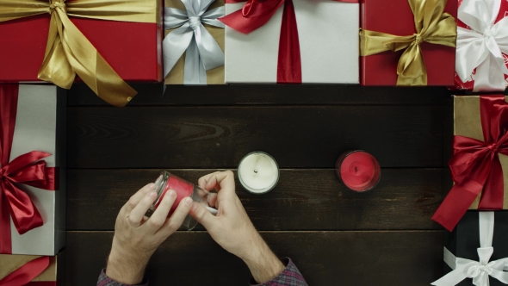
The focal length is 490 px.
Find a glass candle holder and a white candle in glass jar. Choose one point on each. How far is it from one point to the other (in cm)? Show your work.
Glass candle holder: pixel (181, 194), depth ≈ 69.0 cm
White candle in glass jar: pixel (258, 172), depth ≈ 81.8 cm
Gap in the image plane ≈ 11.3 cm
Depth gap = 81.8 − 69.0 = 12.8 cm
Straight-line distance = √(gap in the image plane² + depth gap²) = √(11.3² + 12.8²) = 17.1 cm
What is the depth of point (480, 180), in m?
0.81
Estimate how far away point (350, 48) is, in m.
0.74
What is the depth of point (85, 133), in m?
0.88
